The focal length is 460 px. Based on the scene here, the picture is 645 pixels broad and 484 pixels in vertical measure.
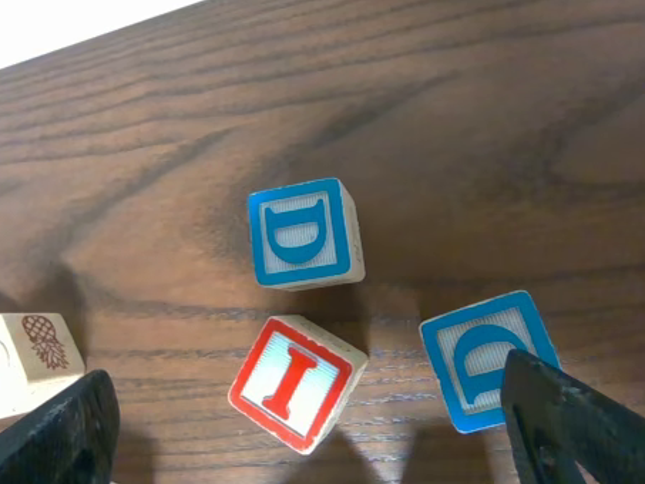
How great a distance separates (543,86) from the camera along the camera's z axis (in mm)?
162

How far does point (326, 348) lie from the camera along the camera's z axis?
0.14 m

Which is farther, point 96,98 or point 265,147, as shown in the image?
point 96,98

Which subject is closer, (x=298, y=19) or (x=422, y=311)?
(x=422, y=311)

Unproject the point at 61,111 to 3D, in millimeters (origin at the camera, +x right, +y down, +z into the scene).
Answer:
(-123, -62, 209)

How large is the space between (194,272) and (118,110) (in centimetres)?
8.5

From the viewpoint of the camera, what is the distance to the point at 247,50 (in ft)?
0.63

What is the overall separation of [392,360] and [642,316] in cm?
7.7

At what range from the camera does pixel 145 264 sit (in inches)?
7.32

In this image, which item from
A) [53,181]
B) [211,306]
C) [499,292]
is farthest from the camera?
[53,181]

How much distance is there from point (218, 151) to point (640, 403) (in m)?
0.17

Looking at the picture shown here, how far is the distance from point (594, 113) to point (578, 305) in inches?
2.52

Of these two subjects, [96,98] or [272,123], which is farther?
[96,98]

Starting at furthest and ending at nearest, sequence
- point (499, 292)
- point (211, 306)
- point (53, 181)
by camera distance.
point (53, 181), point (211, 306), point (499, 292)

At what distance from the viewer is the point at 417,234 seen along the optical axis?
0.16 meters

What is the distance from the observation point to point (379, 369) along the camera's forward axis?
159 mm

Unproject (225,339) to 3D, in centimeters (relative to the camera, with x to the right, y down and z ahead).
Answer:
(-3.7, 3.7, 17.3)

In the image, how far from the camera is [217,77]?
19.2 cm

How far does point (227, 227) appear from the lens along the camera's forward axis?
7.11 inches

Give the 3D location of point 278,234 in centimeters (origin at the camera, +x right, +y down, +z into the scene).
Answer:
(-1.4, -0.2, 14.2)

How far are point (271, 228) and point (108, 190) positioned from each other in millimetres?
95

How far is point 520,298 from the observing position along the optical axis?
125 mm

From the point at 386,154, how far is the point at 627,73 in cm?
8.2
